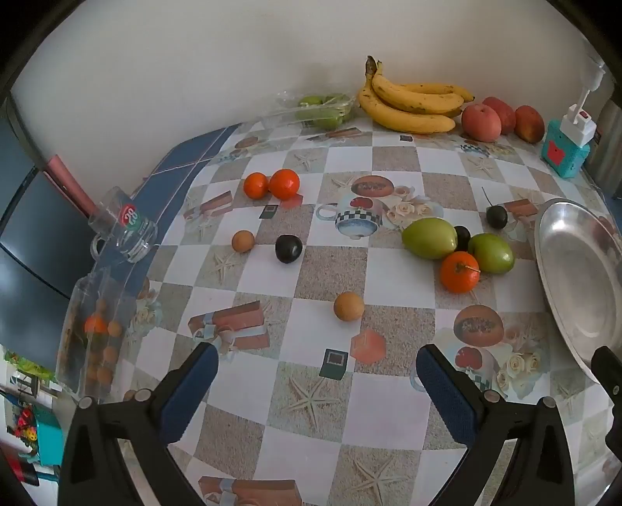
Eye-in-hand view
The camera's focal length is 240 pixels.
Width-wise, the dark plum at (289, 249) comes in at 28 mm.
